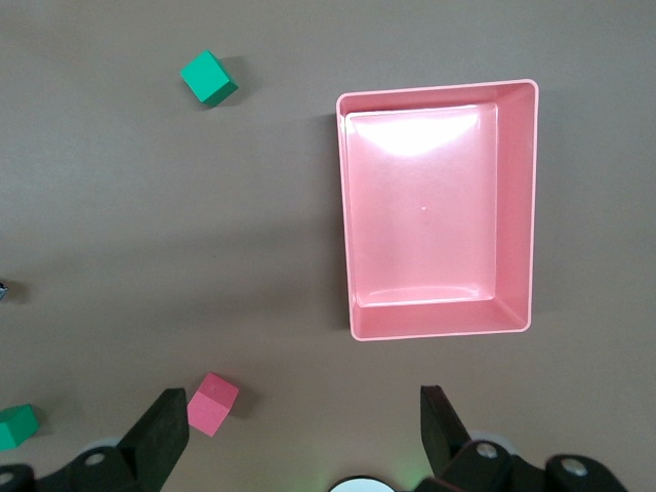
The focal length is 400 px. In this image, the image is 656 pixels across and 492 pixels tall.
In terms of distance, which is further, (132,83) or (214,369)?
(214,369)

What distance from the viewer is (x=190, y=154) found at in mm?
591

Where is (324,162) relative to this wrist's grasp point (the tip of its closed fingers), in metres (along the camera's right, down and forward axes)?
(0.002, -0.186, 0.423)

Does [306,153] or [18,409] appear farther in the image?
[18,409]

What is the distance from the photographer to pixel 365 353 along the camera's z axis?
0.65 metres

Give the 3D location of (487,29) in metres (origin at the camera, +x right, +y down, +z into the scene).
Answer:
(0.215, -0.300, 0.539)

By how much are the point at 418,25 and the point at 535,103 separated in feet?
0.64

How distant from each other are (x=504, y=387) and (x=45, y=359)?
30.72 inches

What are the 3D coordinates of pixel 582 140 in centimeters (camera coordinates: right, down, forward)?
(36.4, -15.4, 56.6)

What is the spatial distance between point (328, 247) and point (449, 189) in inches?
7.91

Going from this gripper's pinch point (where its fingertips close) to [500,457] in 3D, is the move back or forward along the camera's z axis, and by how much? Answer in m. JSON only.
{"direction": "back", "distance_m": 0.064}

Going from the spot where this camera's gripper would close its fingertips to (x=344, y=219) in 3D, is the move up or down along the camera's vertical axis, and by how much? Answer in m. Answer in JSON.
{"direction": "up", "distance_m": 0.095}

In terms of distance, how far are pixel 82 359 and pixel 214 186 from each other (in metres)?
0.38

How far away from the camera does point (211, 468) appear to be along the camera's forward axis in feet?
2.33

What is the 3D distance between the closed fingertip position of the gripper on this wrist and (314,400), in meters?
0.55

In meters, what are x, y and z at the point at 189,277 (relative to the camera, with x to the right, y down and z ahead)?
(-0.226, 0.047, 0.633)

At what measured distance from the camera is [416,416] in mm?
673

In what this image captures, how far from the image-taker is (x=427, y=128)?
0.57 metres

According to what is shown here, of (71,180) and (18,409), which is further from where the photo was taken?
(18,409)

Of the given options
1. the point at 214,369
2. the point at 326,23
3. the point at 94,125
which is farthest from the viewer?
the point at 214,369

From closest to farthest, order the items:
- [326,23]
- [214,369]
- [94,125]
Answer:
[326,23]
[94,125]
[214,369]

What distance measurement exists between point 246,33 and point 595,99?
1.637 feet

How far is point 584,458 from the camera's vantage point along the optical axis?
0.318 ft

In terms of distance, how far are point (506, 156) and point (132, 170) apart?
54.7 cm

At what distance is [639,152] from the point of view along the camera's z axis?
0.57 metres

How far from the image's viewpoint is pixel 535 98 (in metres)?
0.47

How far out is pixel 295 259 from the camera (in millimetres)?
621
